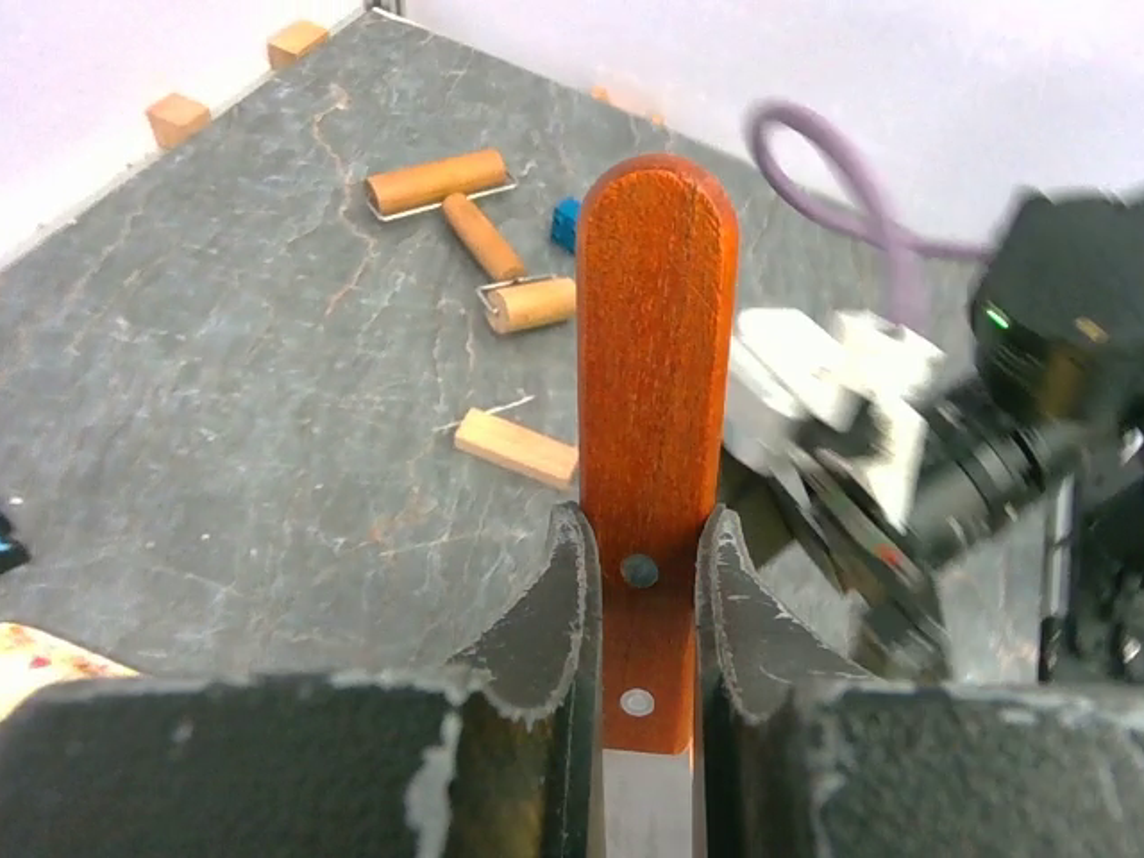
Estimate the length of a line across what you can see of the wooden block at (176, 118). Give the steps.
Actual size ≈ 4.2 cm
Opposite edges: (151, 131), (203, 105)
Size in the image = sqrt((203 - 151)^2 + (131 - 105)^2) = 58 px
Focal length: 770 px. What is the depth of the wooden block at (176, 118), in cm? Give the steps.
Depth = focal length * actual size / size in the image = 770 * 4.2 / 58 = 55.8 cm
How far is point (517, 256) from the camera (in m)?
0.554
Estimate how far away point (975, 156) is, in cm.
68.9
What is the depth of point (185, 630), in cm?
38.8
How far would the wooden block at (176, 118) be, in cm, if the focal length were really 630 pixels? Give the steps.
Depth = focal length * actual size / size in the image = 630 * 4.2 / 58 = 45.6 cm
